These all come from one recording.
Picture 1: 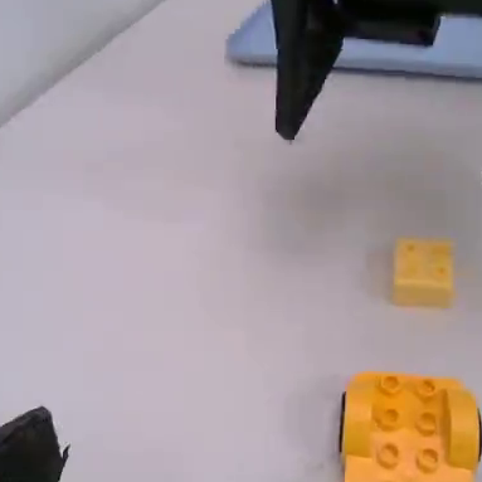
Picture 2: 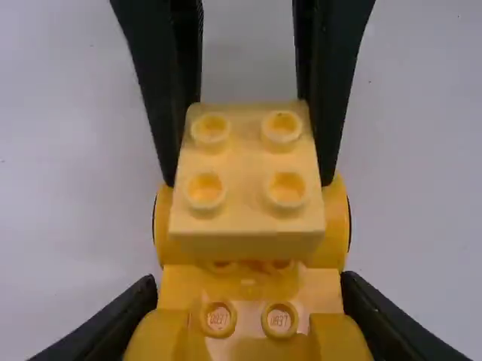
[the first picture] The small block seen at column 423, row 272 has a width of 1.3 in.
